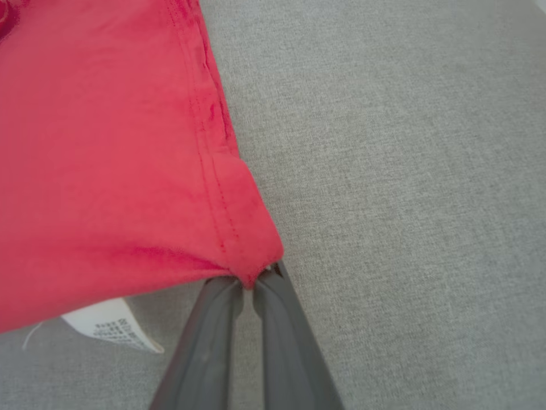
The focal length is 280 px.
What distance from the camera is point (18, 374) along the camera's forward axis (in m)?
0.124

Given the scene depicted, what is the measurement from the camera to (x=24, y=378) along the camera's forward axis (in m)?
0.124

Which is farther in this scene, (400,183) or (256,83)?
(256,83)

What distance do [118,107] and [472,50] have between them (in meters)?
0.253

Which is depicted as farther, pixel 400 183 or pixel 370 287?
pixel 400 183

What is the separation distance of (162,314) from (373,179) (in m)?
0.135

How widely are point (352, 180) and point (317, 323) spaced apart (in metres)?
0.080

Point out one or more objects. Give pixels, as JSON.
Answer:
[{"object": "label", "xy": [112, 327]}]

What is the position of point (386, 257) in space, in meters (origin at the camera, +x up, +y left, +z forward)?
(-0.027, -0.059, 0.144)

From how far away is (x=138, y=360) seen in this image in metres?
0.127

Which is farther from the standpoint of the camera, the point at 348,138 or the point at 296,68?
the point at 296,68

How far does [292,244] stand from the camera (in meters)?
0.147

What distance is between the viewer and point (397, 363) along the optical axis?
0.416ft

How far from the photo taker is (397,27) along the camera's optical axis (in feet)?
0.710

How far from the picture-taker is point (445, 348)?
12.9 cm

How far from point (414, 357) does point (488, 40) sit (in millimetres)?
229

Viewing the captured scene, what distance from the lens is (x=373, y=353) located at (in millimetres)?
128

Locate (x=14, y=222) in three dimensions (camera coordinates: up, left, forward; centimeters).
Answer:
(-1.0, 15.8, 15.7)
